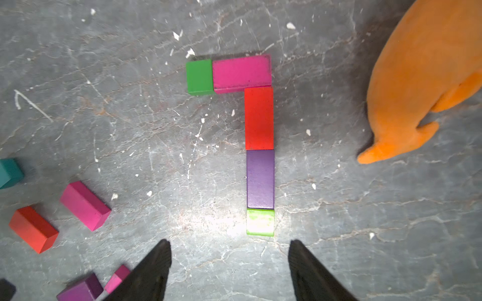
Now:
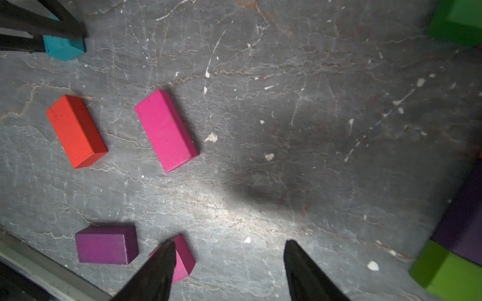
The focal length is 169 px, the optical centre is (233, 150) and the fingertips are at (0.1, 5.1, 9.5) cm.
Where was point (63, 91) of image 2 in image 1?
[16, 206]
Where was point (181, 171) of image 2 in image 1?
[106, 224]
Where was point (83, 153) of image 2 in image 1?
[40, 241]
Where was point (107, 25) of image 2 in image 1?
[28, 154]
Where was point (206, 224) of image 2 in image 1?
[134, 250]
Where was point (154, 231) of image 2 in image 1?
[106, 270]
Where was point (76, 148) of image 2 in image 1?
[35, 239]
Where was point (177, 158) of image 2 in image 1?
[94, 219]
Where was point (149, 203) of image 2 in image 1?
[96, 253]
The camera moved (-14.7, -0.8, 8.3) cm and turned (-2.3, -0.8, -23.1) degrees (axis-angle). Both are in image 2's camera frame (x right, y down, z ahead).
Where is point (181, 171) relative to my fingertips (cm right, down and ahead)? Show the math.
In image 1: (106, 224)
Lens distortion: small
With the camera's turn undone = (106, 224) rotated by (2.3, 0.8, 23.1) degrees = (94, 162)
Disparity in x = 94 - 181 = -87 px
Pixels from centre = 94 - 233 = -139 px
Depth = (focal length × move right - pixels from centre × move ahead) / disparity = (169 × (-14.7) - (-139) × 8.3) / (-87) = (-2484.3 - (-1153.7)) / (-87) = -1330.6 / (-87) = 15.3 cm
Right of the camera = (x - centre x) × depth / focal length = (181 - 233) × 15.3 / 169 = -4.7 cm
Down from the camera = (y - centre y) × depth / focal length = (171 - 150) × 15.3 / 169 = 1.9 cm
From the fingertips = (right, down, depth) - fingertips = (-4.7, 1.9, 15.3) - (0.1, 5.1, 9.5) = (-4.8, -3.2, 5.8) cm
Between the fingers? no
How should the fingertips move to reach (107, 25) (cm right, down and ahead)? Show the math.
In image 1: (28, 154)
Lens distortion: small
With the camera's turn undone = (28, 154) rotated by (2.3, 0.8, 23.1) degrees = (48, 68)
Disparity in x = 48 - 107 = -59 px
Pixels from centre = 48 - 233 = -185 px
Depth = (focal length × move right - pixels from centre × move ahead) / disparity = (169 × (-14.7) - (-185) × 8.3) / (-59) = (-2484.3 - (-1535.5)) / (-59) = -948.8 / (-59) = 16.1 cm
Right of the camera ≈ -11.9 cm
Down from the camera ≈ -11.1 cm
From the fingertips = (right, down, depth) - fingertips = (-11.9, -11.1, 16.1) - (0.1, 5.1, 9.5) = (-12.0, -16.2, 6.6) cm
Between the fingers? no
